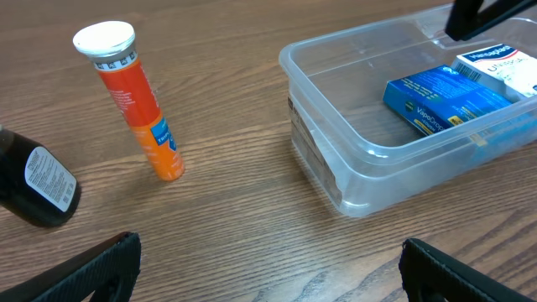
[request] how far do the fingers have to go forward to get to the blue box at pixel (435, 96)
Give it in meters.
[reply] About 0.200 meters
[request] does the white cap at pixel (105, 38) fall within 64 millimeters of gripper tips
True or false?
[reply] False
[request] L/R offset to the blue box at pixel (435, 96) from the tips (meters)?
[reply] Right: 0.167 meters
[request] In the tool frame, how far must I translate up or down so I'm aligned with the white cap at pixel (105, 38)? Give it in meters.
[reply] Up: 0.062 meters
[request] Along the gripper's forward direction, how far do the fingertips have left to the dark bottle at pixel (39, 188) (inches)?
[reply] About 3.9 inches
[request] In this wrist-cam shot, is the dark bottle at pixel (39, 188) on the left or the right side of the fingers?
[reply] Left
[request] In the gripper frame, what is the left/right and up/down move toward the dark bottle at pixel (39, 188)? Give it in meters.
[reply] Left: 0.173 meters / down: 0.042 meters
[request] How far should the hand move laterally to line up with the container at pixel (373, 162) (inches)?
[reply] Right: 2.5 inches
